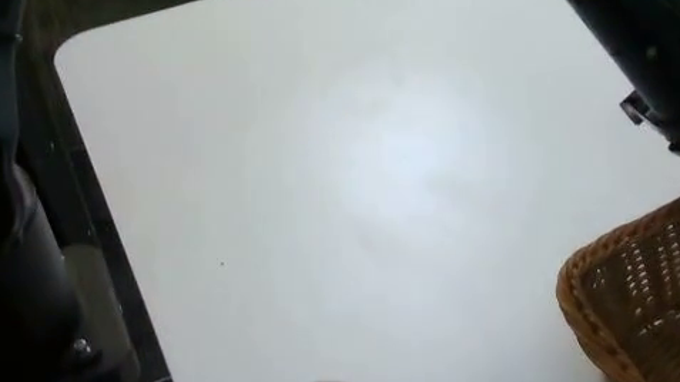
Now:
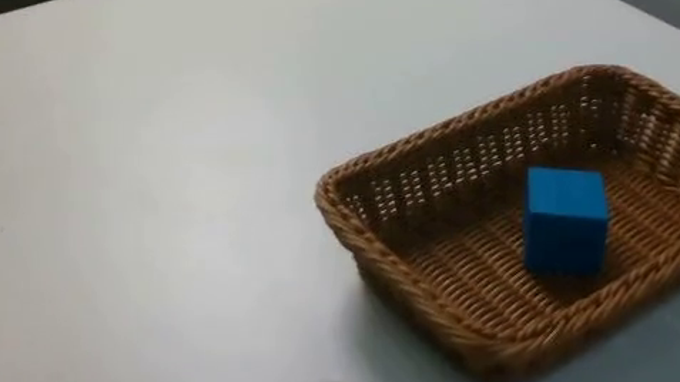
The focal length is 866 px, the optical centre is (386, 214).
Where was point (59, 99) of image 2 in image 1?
[275, 107]
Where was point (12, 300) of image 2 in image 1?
[230, 353]
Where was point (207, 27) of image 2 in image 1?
[429, 25]
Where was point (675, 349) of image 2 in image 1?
out of view
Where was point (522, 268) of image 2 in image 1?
out of view
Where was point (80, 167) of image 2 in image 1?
[298, 194]
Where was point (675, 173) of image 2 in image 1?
out of view
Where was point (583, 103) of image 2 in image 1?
out of view
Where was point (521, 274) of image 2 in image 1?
out of view
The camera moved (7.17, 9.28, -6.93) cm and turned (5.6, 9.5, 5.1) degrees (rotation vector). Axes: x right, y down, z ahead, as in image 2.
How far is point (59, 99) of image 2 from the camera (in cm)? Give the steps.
Match in image 1: (275, 107)
Lens distortion: small
Without the rotation = (275, 107) rotated by (-5.6, -9.5, -5.1) degrees = (120, 207)
Disparity in y = 207 − 99 = 108 px
Pixels from centre = 207 − 214 = -7 px
Depth = (focal length × move down − pixels from centre × move ahead) / disparity = (866 × 9.28 − (-7) × (-6.93)) / 108 = (8036.48 − 48.51) / 108 = 7987.97 / 108 = 74.0 cm
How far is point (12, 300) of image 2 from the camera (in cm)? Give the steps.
Match in image 1: (230, 353)
Lens distortion: small
Without the rotation = (230, 353) rotated by (-5.6, -9.5, -5.1) degrees = (89, 471)
Disparity in y = 471 − 300 = 171 px
Pixels from centre = 471 − 214 = 257 px
Depth = (focal length × move down − pixels from centre × move ahead) / disparity = (866 × 9.28 − 257 × (-6.93)) / 171 = (8036.48 − (-1781.01)) / 171 = 9817.49 / 171 = 57.4 cm
